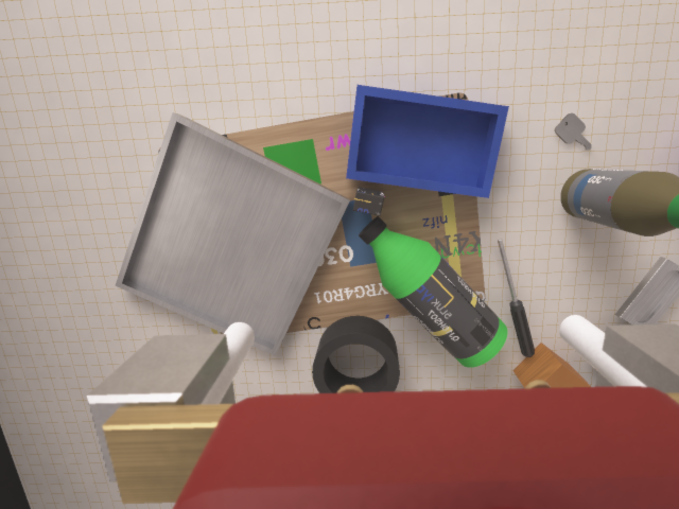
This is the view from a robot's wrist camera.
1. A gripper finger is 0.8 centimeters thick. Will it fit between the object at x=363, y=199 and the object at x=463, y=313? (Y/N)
N
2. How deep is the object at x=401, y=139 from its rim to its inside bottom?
roughly 2.3 centimeters
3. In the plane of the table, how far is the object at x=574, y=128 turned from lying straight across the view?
roughly 39°
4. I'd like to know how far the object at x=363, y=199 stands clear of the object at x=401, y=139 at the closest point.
roughly 0.9 centimeters
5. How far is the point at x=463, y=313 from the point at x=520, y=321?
roughly 10.5 centimeters
